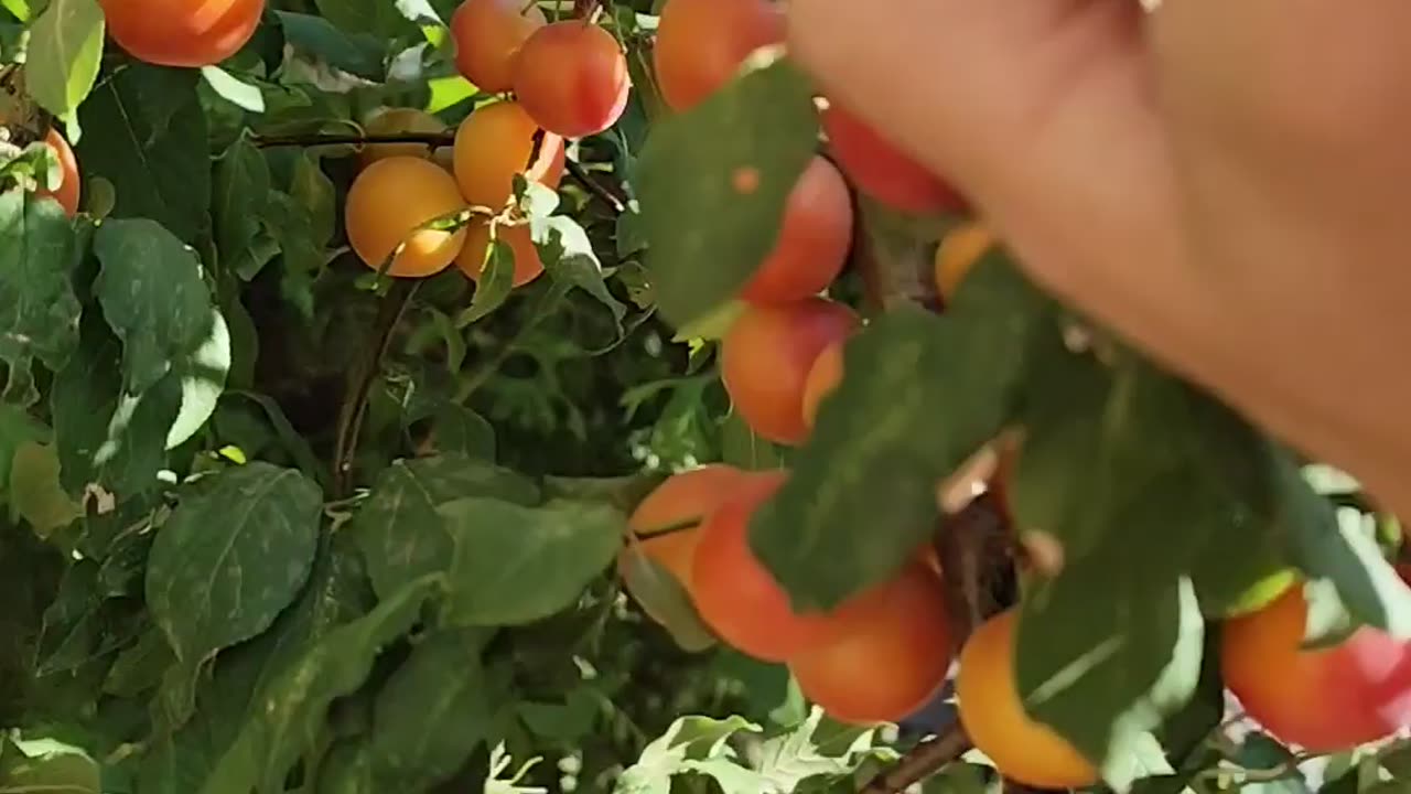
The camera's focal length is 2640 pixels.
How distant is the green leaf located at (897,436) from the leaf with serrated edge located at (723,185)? 46 millimetres
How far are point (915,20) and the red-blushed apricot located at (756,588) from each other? 128 millimetres
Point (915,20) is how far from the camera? 362 millimetres
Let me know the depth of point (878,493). 391 millimetres
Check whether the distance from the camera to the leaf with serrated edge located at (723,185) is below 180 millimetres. no
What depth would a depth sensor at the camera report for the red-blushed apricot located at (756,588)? 456 millimetres
